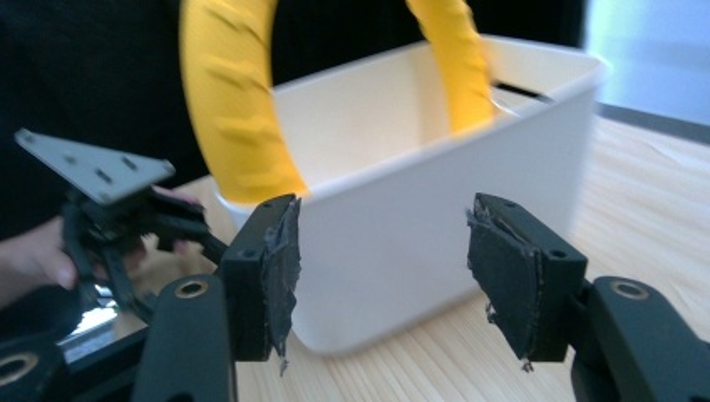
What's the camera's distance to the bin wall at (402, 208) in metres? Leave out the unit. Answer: 0.204
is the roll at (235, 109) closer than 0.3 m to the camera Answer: yes
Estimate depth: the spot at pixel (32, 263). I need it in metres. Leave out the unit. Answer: 0.301
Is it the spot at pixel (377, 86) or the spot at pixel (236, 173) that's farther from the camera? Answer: spot at pixel (377, 86)
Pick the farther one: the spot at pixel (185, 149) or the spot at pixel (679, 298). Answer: spot at pixel (185, 149)
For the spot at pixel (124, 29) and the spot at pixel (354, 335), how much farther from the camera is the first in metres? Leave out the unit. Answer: 0.758
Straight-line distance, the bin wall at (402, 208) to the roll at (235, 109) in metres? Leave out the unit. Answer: 0.102
